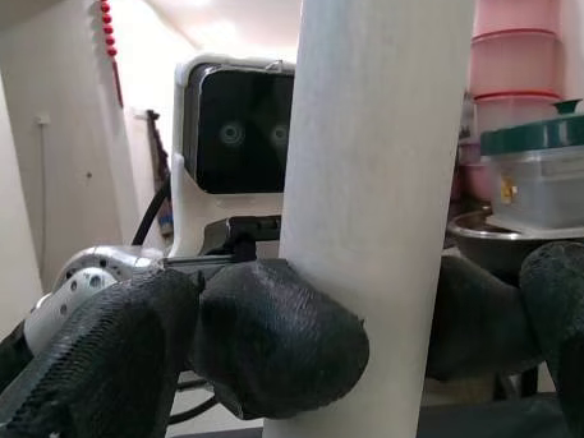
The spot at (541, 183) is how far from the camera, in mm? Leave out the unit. 826
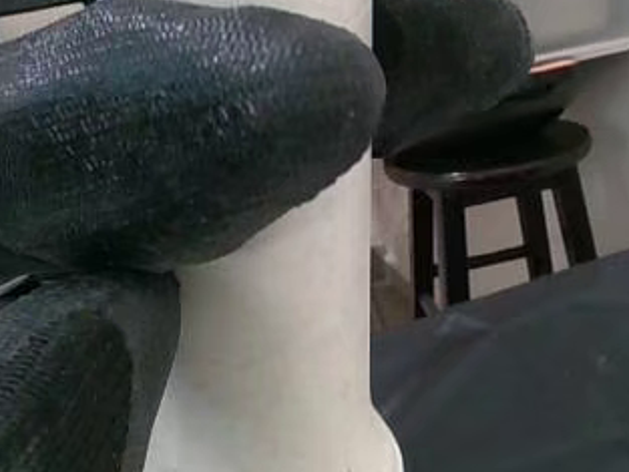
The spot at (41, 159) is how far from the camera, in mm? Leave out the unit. 84
